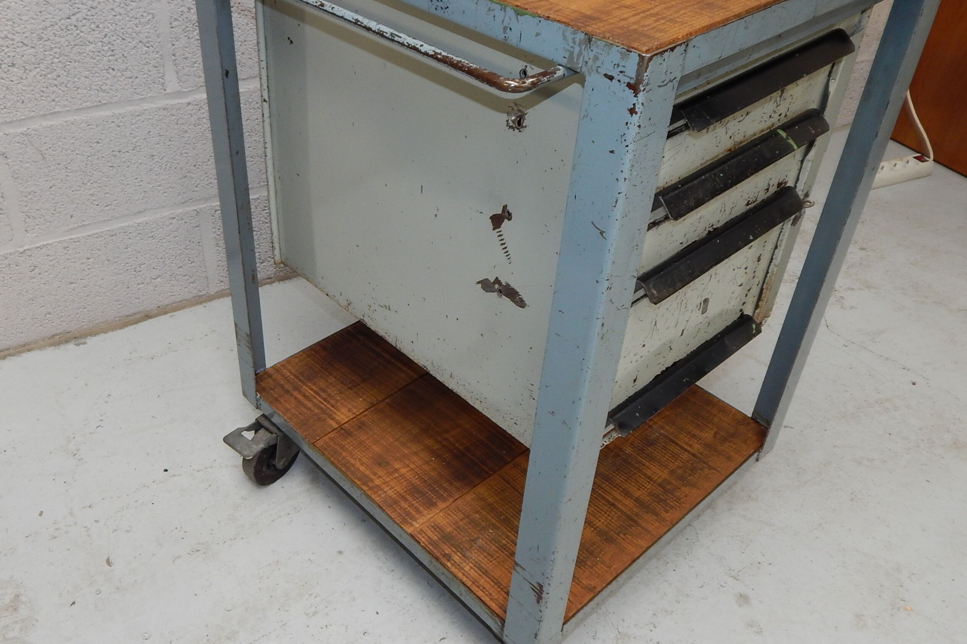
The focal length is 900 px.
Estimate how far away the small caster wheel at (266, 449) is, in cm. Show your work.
Endpoints: (238, 427), (274, 482)
True size ≈ 9.5 cm
Size in pixels = √((274 − 238)² + (482 − 427)²) = 66 px
Depth = focal length × true size ÷ size in pixels = 900 × 9.5 ÷ 66 = 129.5 cm
